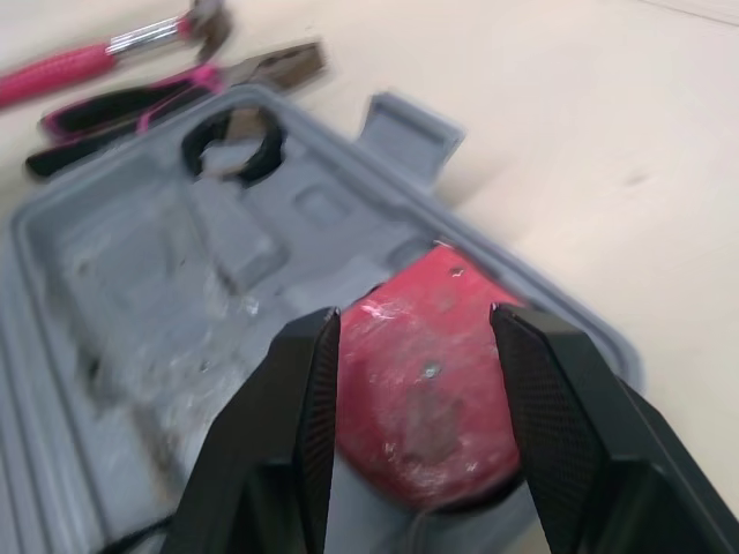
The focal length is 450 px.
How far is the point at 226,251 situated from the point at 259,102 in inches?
3.47

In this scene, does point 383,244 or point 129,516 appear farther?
point 383,244

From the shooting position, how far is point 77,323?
6.13 inches

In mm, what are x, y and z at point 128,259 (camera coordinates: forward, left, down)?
(173, 92, -7)

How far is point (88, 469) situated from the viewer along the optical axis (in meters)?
0.116

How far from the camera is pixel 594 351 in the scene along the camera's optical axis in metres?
0.078

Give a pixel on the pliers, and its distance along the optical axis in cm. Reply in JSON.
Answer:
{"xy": [151, 99], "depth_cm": 25.1}

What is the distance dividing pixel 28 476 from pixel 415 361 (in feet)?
0.340

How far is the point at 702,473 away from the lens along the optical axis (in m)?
0.061

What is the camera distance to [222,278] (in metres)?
0.156

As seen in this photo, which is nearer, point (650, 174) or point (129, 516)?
point (129, 516)

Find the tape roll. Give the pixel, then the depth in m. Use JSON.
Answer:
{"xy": [198, 151], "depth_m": 0.198}

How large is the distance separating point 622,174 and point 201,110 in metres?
0.181

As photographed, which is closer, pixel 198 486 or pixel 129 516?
pixel 198 486

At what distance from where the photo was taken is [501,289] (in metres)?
0.125

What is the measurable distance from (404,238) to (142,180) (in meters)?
0.126

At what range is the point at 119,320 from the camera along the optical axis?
154 millimetres

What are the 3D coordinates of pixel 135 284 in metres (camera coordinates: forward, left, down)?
(0.163, 0.085, 0.002)

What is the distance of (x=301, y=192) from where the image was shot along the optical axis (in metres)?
0.174

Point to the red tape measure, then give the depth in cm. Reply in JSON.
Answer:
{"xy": [427, 392], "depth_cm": 10.9}
